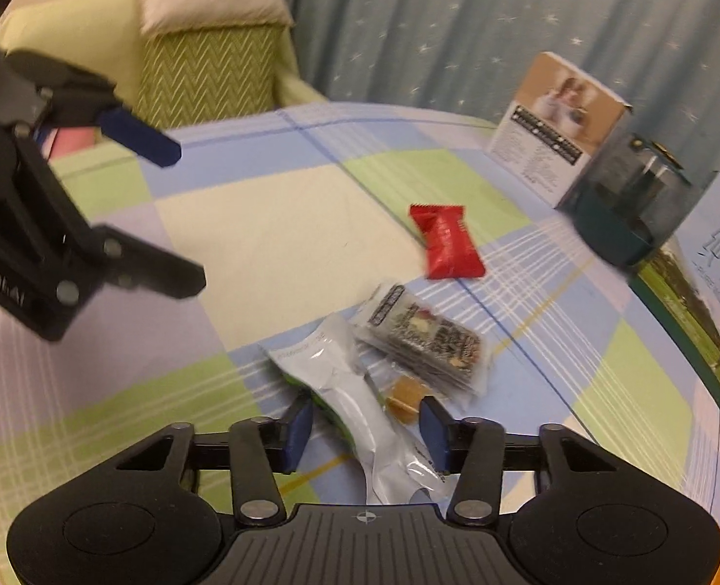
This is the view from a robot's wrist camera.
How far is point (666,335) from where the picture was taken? Point (666,335) sits 13.2 inches from the camera.
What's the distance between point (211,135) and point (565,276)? As the crow flies, point (211,135) to point (565,276) is 14.7 inches.
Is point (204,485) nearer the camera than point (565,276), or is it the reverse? Between point (204,485) and point (565,276), the lens is nearest to point (204,485).
